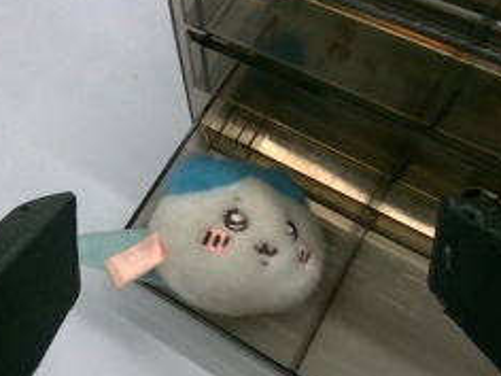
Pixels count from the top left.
Does the plush toy near (232, 243) stretch wider than 4.8 centimeters?
yes
If you measured straight from the blue tuft near (202, 173) to the plush toy near (232, 243) with a ruler, what would you get, in centimeters?
2.7 centimeters
